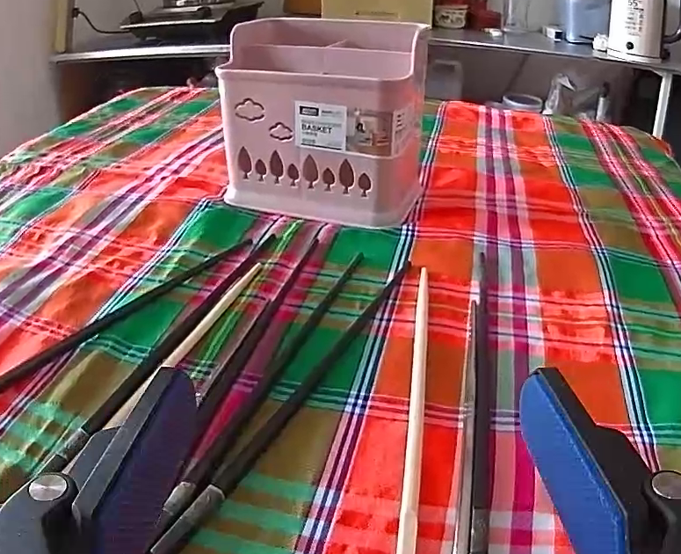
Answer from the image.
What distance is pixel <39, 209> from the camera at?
~41.2 centimeters
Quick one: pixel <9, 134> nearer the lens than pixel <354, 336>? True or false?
false
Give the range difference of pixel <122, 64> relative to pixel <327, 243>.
~115.0 centimeters
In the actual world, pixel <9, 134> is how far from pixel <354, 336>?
~148.4 centimeters
